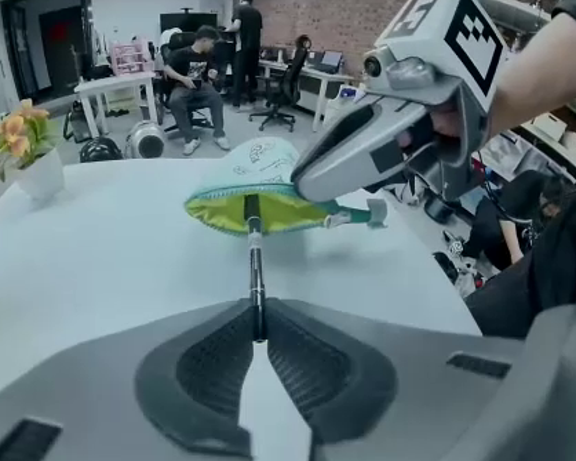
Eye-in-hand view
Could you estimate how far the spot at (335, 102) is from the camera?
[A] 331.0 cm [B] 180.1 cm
B
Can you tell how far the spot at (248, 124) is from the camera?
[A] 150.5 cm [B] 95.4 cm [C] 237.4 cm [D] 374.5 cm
C
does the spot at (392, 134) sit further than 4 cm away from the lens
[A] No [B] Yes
B
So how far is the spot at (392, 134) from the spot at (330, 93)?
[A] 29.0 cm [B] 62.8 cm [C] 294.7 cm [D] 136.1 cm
C
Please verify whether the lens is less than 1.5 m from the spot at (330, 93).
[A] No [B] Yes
A
